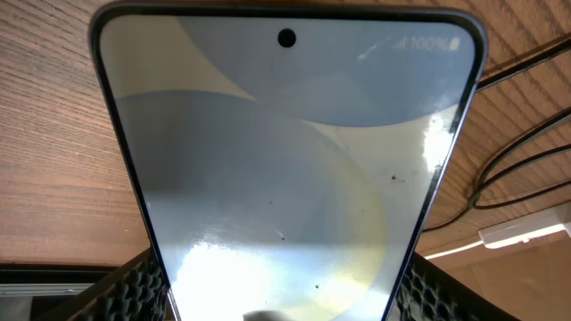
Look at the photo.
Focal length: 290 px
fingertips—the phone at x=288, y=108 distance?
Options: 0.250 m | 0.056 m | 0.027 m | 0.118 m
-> 0.056 m
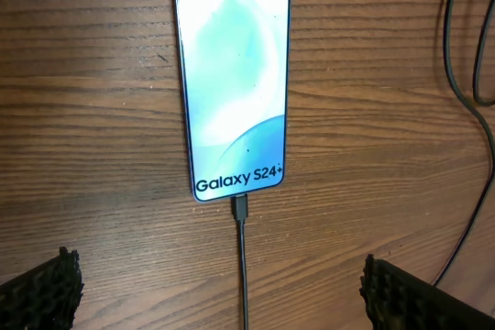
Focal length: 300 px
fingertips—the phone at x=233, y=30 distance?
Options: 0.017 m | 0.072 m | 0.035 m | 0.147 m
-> 0.147 m
